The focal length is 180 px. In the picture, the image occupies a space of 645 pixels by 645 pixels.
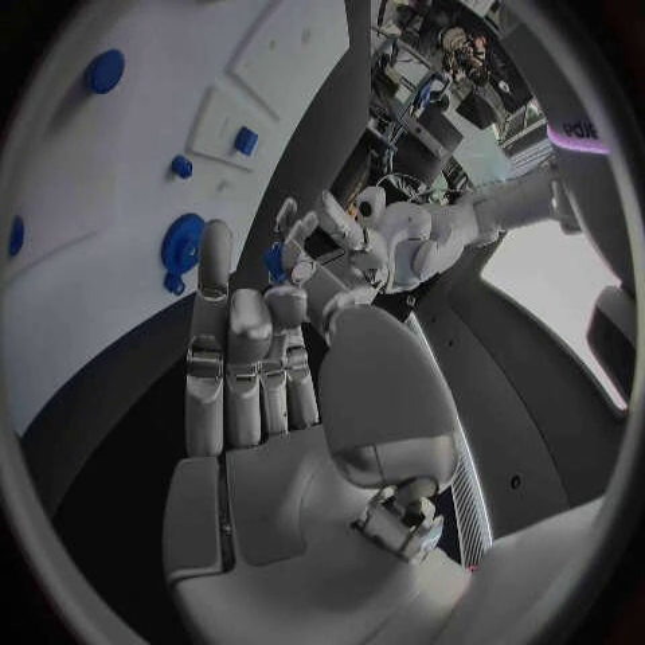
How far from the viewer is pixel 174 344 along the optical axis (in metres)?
0.27

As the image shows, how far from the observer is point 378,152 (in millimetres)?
1095

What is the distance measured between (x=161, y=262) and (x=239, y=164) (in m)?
0.13

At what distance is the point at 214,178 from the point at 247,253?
0.690 feet

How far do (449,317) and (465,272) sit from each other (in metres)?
0.58

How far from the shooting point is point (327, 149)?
0.37 m

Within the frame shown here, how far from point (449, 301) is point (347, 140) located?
243.8 centimetres

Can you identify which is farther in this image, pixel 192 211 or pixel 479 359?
pixel 479 359

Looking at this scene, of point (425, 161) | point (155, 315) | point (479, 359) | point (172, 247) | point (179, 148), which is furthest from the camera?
point (479, 359)

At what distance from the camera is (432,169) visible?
86.5 centimetres

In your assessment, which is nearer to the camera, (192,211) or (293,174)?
(192,211)

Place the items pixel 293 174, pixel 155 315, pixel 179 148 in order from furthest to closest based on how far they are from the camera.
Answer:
pixel 293 174 → pixel 155 315 → pixel 179 148

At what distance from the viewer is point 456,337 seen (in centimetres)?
185.9

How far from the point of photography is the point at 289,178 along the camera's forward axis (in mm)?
318

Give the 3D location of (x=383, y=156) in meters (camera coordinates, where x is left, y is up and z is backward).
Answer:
(-0.494, 0.988, -1.085)

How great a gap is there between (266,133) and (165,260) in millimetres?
171

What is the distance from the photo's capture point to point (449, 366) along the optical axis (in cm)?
182.9

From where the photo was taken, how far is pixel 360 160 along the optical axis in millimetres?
1116

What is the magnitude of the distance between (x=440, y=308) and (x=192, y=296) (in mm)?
2898

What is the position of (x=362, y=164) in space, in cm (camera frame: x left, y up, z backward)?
(-33.7, 95.1, -114.8)

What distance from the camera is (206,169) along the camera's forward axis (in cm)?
14.0

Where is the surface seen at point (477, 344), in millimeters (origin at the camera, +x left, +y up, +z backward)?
(-1728, -196, -1497)
